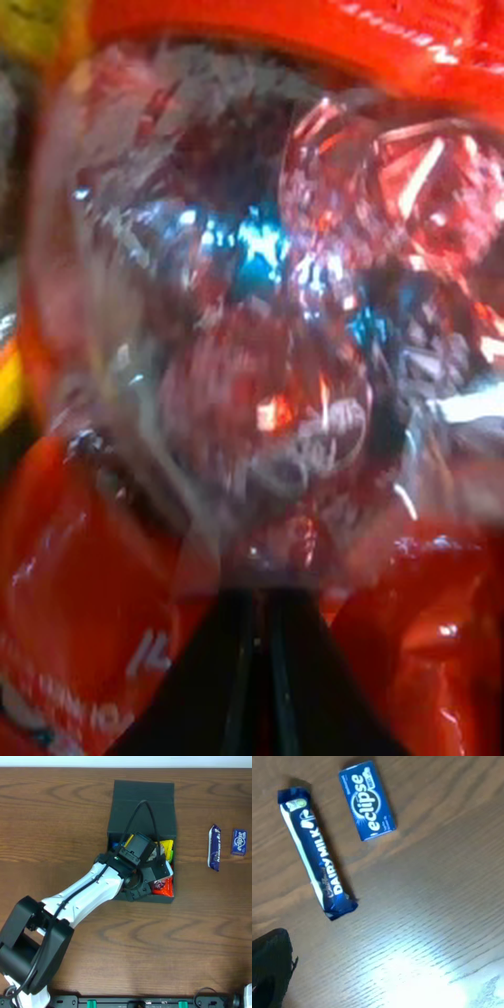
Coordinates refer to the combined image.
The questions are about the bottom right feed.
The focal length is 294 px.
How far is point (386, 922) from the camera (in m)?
0.33
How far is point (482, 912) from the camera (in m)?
0.33
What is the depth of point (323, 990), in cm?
33.8
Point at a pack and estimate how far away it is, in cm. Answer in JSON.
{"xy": [366, 800], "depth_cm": 30.5}
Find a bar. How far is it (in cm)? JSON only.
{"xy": [317, 854], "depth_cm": 30.5}
